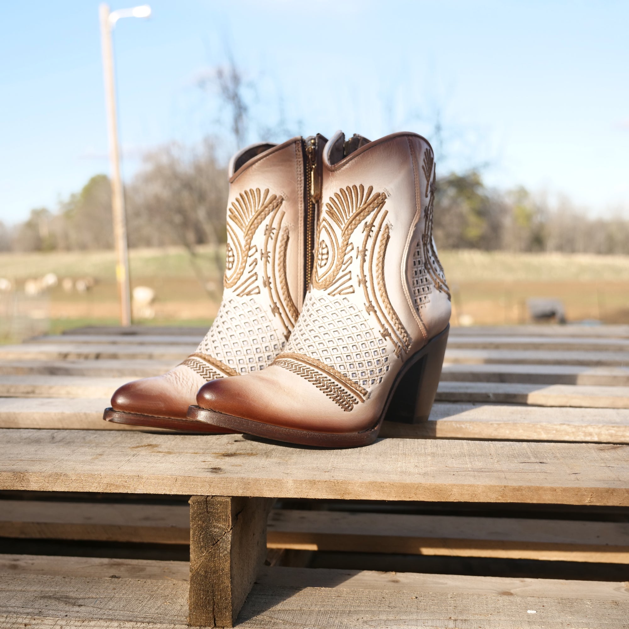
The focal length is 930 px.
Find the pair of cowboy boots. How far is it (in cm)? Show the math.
Position in the image: (315, 300)
Edge pixels: (237, 431), (414, 134)
Span in the image = √((414 - 237)² + (431 - 134)²) = 346 px
Physical span ≈ 28.8 cm
Depth = focal length × physical span / span in the image = 930 × 28.8 / 346 = 77.4 cm
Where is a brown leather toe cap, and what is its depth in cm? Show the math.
Position in the image: (152, 398)
Edge pixels: (112, 395), (193, 401)
Span in the image = √((193 - 112)² + (401 - 395)²) = 81 px
Physical span ≈ 6.6 cm
Depth = focal length × physical span / span in the image = 930 × 6.6 / 81 = 75.8 cm
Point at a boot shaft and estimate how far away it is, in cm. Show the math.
Position in the image: (264, 254)
Edge pixels: (237, 373), (290, 139)
Span in the image = √((290 - 237)² + (373 - 139)²) = 240 px
Physical span ≈ 21.1 cm
Depth = focal length × physical span / span in the image = 930 × 21.1 / 240 = 81.8 cm
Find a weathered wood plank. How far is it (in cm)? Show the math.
Position in the image: (224, 556)
Edge pixels: (209, 626), (236, 498)
Span in the image = √((236 - 209)² + (626 - 498)²) = 131 px
Physical span ≈ 9.2 cm
Depth = focal length × physical span / span in the image = 930 × 9.2 / 131 = 65.3 cm
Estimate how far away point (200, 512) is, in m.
0.654
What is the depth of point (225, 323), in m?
0.814
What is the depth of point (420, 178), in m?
0.789
